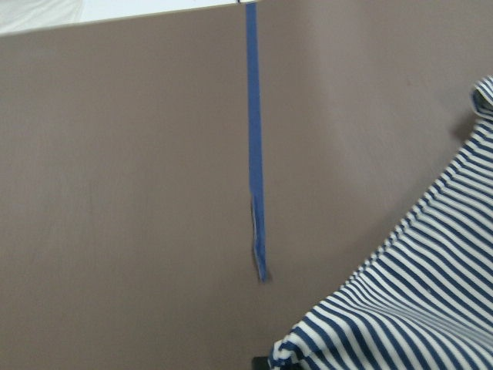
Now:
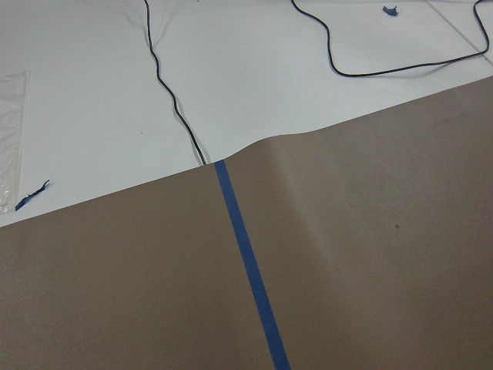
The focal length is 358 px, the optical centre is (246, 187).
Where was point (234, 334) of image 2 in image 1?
[204, 93]
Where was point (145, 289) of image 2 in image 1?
[141, 52]
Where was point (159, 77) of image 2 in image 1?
out of view
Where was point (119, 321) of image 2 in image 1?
[113, 70]
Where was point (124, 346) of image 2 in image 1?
[112, 87]
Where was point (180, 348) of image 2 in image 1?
[157, 95]
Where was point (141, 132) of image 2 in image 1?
out of view
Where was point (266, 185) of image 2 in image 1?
out of view
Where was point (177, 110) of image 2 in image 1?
out of view
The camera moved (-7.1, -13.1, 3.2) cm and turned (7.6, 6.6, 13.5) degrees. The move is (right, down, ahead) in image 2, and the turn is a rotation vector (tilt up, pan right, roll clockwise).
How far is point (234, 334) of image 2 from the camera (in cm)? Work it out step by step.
Same point in image 1: (204, 93)
Lens distortion: small
Without the rotation = (204, 93) rotated by (-7.6, -6.6, -13.5) degrees = (148, 157)
Shift in y = 157 - 334 = -177 px
Pixels from centre = 157 - 187 = -30 px
Depth = (focal length * move down - pixels from centre * move ahead) / shift = (358 * (-13.1) - (-30) * 3.2) / (-177) = (-4689.8 - (-96)) / (-177) = -4593.8 / (-177) = 26.0 cm
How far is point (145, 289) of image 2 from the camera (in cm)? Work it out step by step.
Same point in image 1: (141, 52)
Lens distortion: small
Without the rotation = (141, 52) rotated by (-7.6, -6.6, -13.5) degrees = (76, 132)
Shift in y = 132 - 289 = -157 px
Pixels from centre = 132 - 187 = -55 px
Depth = (focal length * move down - pixels from centre * move ahead) / shift = (358 * (-13.1) - (-55) * 3.2) / (-157) = (-4689.8 - (-176)) / (-157) = -4513.8 / (-157) = 28.8 cm
